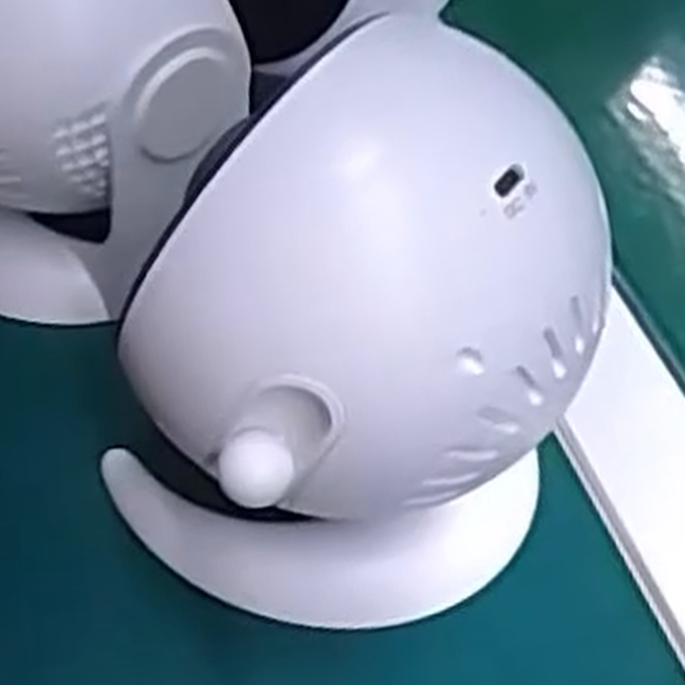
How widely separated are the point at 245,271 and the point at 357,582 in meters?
0.106

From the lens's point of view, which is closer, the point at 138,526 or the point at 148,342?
the point at 148,342

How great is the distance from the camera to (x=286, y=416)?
0.270 m

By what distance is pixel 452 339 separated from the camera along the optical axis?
10.27 inches

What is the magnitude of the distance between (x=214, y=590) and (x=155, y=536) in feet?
0.072

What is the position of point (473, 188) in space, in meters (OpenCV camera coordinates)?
(0.026, -0.031, 0.259)

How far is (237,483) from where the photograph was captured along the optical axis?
0.280m

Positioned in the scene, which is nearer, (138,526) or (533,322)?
(533,322)

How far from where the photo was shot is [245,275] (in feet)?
0.863

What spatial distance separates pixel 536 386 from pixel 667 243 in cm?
18.1

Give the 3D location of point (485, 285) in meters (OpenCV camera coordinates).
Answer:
(0.028, -0.012, 0.261)

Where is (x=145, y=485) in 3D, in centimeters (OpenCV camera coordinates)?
(-5.4, 3.9, 34.9)

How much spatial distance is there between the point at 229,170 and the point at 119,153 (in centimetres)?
8.6

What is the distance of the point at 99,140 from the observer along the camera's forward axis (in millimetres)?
333

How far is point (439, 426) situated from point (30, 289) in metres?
0.172

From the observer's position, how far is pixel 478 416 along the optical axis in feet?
0.889

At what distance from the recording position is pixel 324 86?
0.866 ft

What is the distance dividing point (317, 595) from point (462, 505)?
0.044 metres

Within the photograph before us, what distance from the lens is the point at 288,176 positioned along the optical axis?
0.261m

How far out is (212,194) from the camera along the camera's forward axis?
26.4 centimetres
